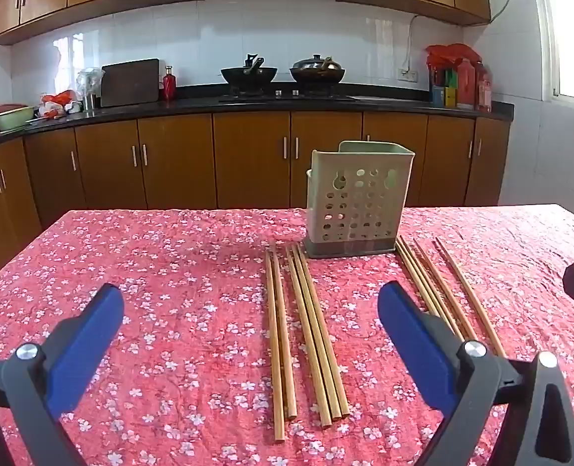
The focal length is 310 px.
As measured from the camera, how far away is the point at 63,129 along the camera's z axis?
1248 mm

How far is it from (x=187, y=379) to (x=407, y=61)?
2.38 m

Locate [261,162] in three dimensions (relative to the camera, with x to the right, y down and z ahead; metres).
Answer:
(-0.124, -0.354, 1.512)

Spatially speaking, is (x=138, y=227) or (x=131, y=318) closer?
(x=131, y=318)

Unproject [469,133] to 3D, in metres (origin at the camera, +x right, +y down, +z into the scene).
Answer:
(1.154, -0.576, 1.594)

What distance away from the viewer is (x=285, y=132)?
145.9 centimetres

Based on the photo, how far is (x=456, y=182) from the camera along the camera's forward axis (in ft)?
5.69

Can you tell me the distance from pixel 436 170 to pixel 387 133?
0.42m

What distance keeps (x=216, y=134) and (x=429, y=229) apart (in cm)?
118.8

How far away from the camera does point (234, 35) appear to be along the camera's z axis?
1675mm

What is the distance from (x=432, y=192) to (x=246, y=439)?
72.90 inches

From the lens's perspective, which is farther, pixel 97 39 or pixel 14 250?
pixel 97 39

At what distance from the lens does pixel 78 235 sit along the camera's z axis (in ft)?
1.41

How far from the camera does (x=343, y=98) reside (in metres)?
1.55

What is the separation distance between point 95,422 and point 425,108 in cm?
184.9

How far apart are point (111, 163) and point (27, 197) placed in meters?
0.62

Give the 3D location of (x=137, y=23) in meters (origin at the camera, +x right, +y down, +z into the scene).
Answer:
(-0.976, -1.402, 1.519)

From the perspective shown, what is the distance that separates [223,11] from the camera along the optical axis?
62.52 inches

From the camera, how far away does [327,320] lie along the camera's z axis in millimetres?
306

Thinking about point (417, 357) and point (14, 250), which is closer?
point (417, 357)

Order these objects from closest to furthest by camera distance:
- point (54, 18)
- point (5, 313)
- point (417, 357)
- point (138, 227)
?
1. point (417, 357)
2. point (5, 313)
3. point (138, 227)
4. point (54, 18)

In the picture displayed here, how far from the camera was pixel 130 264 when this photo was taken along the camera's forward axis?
0.38 metres

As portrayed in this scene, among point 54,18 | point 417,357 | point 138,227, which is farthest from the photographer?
point 54,18
